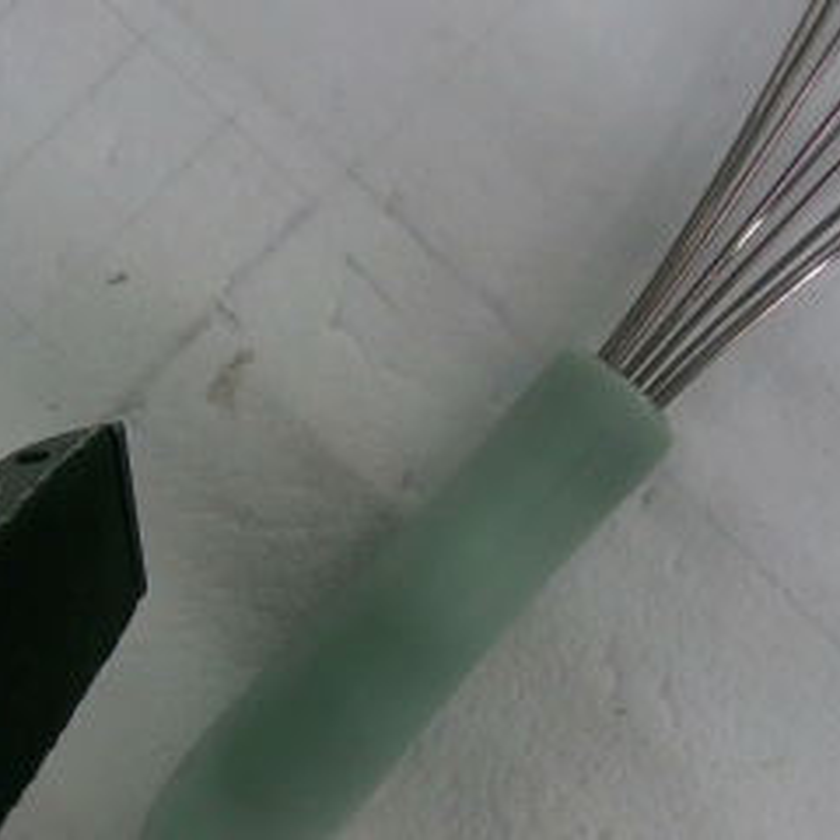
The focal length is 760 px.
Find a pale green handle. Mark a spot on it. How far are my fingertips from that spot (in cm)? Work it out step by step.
Where the fingertips would meet: at (475, 463), depth ≈ 11.2 cm
Pale green handle: at (285, 764), depth ≈ 11.0 cm
Forward = object depth - fingertip depth = 11.0 - 11.2 = -0.2 cm
Right of the fingertips ≈ -2.8 cm
Down from the fingertips ≈ 4.4 cm
Straight-line distance = √(forward² + right² + down²) = √((-0.2)² + (-2.8)² + 4.4²) = 5.2 cm
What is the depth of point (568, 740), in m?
0.128
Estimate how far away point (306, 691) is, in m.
0.113
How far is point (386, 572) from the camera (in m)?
0.115
